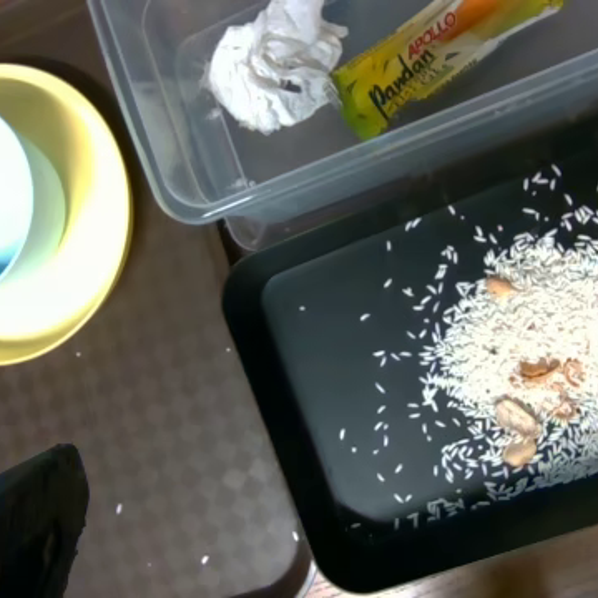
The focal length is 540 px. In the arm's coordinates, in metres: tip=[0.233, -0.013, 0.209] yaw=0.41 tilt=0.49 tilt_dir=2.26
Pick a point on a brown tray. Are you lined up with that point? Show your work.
Brown tray: pixel (135, 392)
Where the gripper would land: (402, 372)
Error right in the image: about -0.165 m
Error up in the image: about -0.018 m
Image right, in the arm's axes = (cos(yaw), sin(yaw)) = (cos(0.41), sin(0.41)) = (0.917, 0.399)
Image up, in the arm's axes = (-sin(yaw), cos(yaw)) = (-0.399, 0.917)
Move = error right * image right + error up * image up = -0.165 * (0.917, 0.399) + (-0.018) * (-0.399, 0.917) = (-0.144, -0.082) m
Goal = tip + move = (0.233, -0.013) + (-0.144, -0.082) = (0.089, -0.095) m
Length of the move = sqrt((-0.144)^2 + (-0.082)^2) = 0.166 m
Lined up (within 0.02 m)? 0.166 >= 0.02, so no
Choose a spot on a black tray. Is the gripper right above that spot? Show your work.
Black tray: pixel (367, 562)
Where the gripper would land: (402, 372)
Error right in the image: about -0.017 m
Error up in the image: about -0.105 m
Image right, in the arm's axes = (cos(yaw), sin(yaw)) = (cos(0.41), sin(0.41)) = (0.917, 0.399)
Image up, in the arm's axes = (-sin(yaw), cos(yaw)) = (-0.399, 0.917)
Move = error right * image right + error up * image up = -0.017 * (0.917, 0.399) + (-0.105) * (-0.399, 0.917) = (0.026, -0.103) m
Goal = tip + move = (0.233, -0.013) + (0.026, -0.103) = (0.259, -0.116) m
Length of the move = sqrt(0.026^2 + (-0.103)^2) = 0.106 m
Lined up (within 0.02 m)? 0.106 >= 0.02, so no
